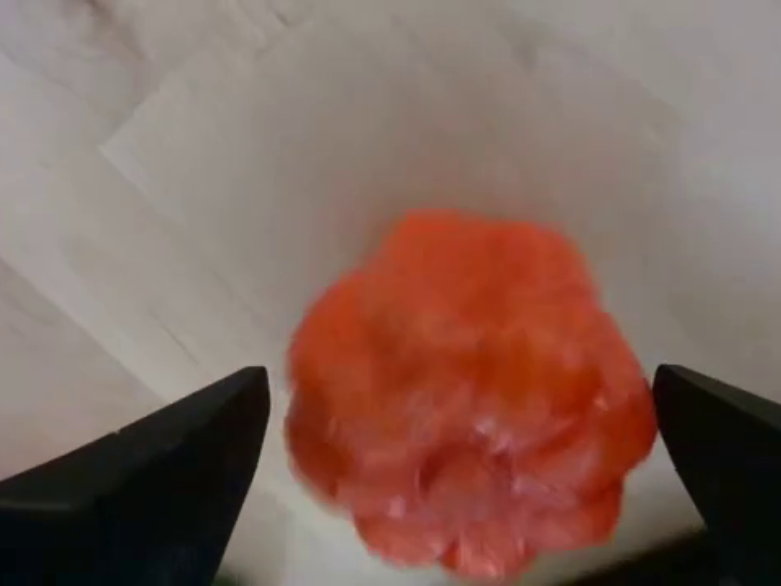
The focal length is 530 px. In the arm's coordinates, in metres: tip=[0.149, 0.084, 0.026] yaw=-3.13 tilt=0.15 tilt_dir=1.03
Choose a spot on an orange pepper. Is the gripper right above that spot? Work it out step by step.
Orange pepper: pixel (467, 391)
Going straight down, the gripper lands at: (459, 385)
Error right in the image ~ 0.001 m
Error up in the image ~ 0.011 m
Image right, in the arm's axes = (cos(yaw), sin(yaw)) = (cos(-3.13), sin(-3.13)) = (-1.000, -0.012)
Image up, in the arm's axes = (-sin(yaw), cos(yaw)) = (0.012, -1.000)
Move = error right * image right + error up * image up = 0.001 * (-1.000, -0.012) + 0.011 * (0.012, -1.000) = (-0.001, -0.011) m
Target = tip + move = (0.149, 0.084) + (-0.001, -0.011) = (0.148, 0.073) m
Length of the move = sqrt((-0.001)**2 + (-0.011)**2) = 0.011 m
Lined up (within 0.02 m)? 0.011 < 0.02, so yes
